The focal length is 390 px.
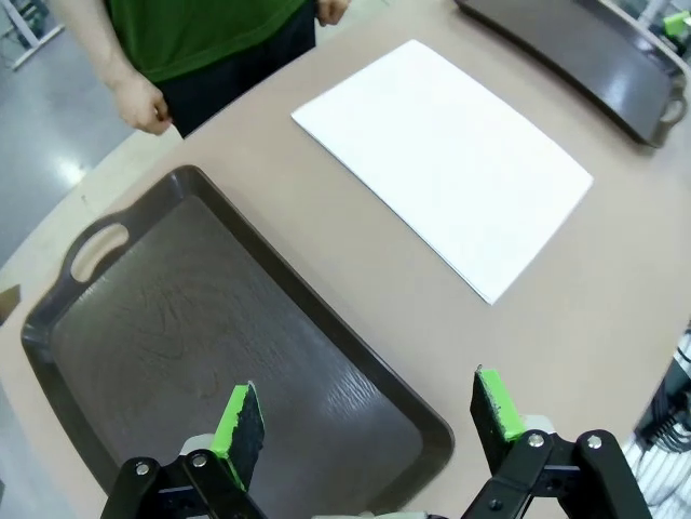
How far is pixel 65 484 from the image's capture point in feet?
0.978

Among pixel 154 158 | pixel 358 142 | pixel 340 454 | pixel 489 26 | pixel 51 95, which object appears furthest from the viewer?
pixel 51 95

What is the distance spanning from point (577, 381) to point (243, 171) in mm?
411

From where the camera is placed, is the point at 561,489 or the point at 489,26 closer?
the point at 561,489

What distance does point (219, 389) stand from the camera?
0.331 meters

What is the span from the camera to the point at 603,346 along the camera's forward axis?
34.2cm

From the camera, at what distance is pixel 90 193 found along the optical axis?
1.458m

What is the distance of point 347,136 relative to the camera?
0.414m

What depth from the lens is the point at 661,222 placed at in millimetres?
383

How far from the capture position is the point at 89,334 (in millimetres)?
346

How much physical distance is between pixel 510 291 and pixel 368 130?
22.9cm

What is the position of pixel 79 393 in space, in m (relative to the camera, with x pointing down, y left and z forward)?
(0.134, 0.278, 0.328)

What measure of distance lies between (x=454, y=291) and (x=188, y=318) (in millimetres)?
254

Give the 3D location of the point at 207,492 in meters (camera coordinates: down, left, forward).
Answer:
(0.056, 0.034, 0.081)

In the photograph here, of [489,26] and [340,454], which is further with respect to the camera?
[489,26]

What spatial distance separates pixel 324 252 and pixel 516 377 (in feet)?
0.724

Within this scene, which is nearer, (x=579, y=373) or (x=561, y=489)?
(x=561, y=489)

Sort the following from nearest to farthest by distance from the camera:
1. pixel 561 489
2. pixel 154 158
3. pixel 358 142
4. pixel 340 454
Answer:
pixel 561 489, pixel 340 454, pixel 358 142, pixel 154 158

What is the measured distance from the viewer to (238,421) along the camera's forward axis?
116 mm

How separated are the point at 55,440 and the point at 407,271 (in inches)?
16.68

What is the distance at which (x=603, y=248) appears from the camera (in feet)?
1.225

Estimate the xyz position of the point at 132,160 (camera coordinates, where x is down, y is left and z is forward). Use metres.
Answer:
(-0.455, 0.928, 1.497)

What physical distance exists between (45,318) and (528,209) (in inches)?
21.55
